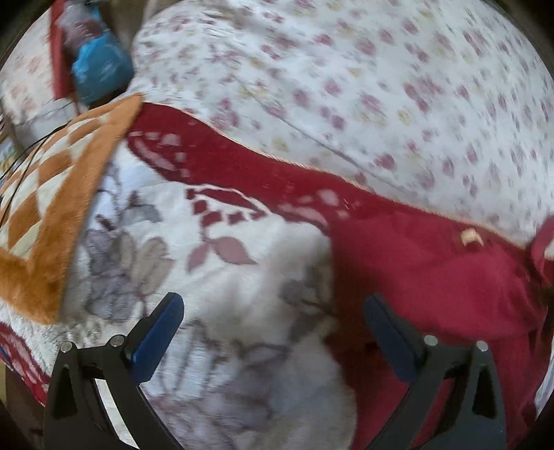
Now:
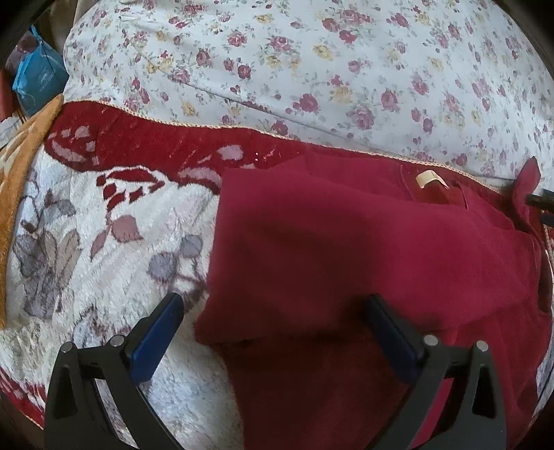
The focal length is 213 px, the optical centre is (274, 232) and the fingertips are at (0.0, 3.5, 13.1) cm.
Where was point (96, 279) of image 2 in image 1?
[201, 293]
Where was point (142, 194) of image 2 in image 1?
[243, 219]
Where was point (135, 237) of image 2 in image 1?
[247, 261]
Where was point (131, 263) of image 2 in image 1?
[251, 285]
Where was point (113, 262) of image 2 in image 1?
[225, 280]
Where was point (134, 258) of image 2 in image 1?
[253, 281]
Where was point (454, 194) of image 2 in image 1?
[487, 250]
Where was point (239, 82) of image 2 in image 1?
[332, 131]
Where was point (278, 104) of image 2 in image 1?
[363, 158]
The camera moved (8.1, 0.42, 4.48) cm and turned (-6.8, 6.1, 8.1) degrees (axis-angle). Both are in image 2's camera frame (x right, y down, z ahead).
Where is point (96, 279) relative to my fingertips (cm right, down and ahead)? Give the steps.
Same point in image 1: (201, 293)
Lens distortion: too large to triangulate
Depth by eye ≈ 14.1 cm
Right of the camera ≈ -16.3 cm
Down from the camera ≈ 4.3 cm
Offset = (right, down, depth) - fingertips = (-16.3, 4.3, 14.1) - (0.0, 3.5, 13.1) = (-16.3, 0.8, 1.0) cm
If I closed now, would that point be between the fingertips? no
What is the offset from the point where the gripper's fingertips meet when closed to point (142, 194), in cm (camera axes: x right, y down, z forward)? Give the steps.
Same point in image 1: (243, 219)
Lens distortion: too large to triangulate
Depth by eye ≈ 20.6 cm
Right of the camera ≈ -14.9 cm
Down from the camera ≈ -4.3 cm
Offset = (right, down, depth) - fingertips = (-14.9, -4.3, 20.6) - (0.0, 3.5, 13.1) = (-14.9, -7.8, 7.5) cm
If I closed now, would that point be between the fingertips? no
